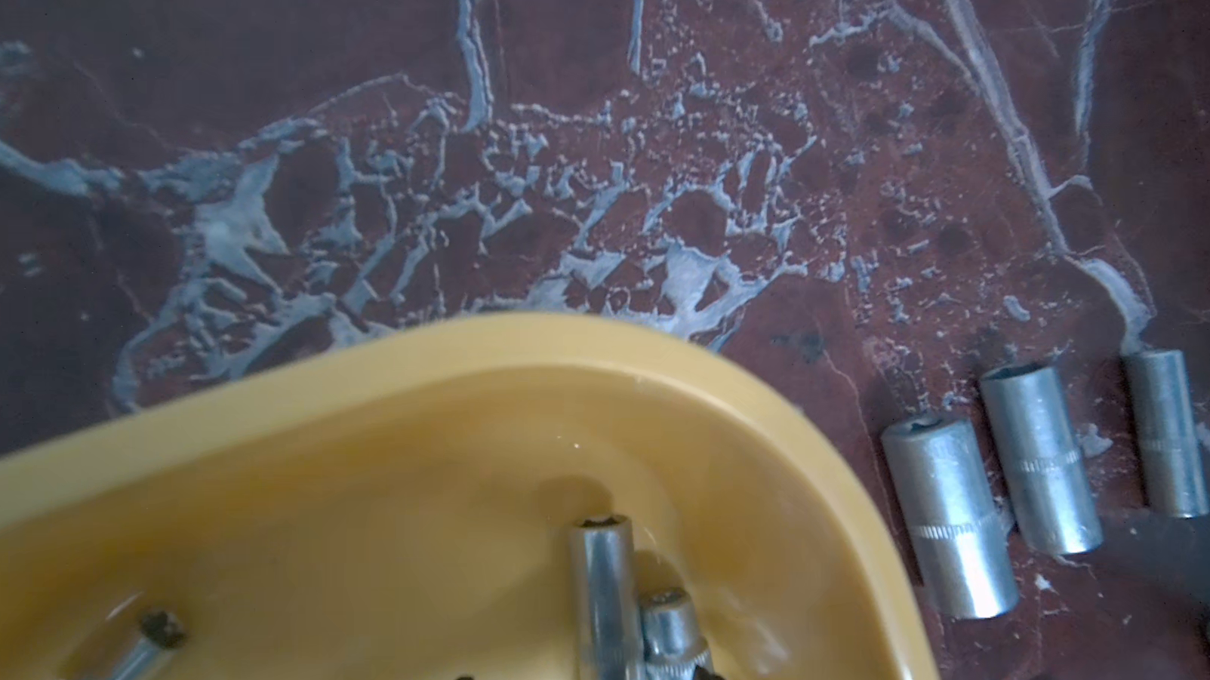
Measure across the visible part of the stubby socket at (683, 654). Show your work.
Real span ~ 1.4 cm
Edge pixels: (645, 663), (707, 650)
Span in the image = sqrt((707 - 645)**2 + (663 - 650)**2) = 63 px
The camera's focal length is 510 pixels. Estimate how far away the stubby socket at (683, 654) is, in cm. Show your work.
Distance from the camera = focal length * real span / span in the image = 510 * 1.4 / 63 = 11.3 cm
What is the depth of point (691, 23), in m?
0.130
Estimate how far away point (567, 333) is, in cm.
5.8
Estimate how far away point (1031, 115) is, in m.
0.150
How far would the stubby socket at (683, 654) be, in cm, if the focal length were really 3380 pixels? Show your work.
Distance from the camera = focal length * real span / span in the image = 3380 * 1.4 / 63 = 75.1 cm
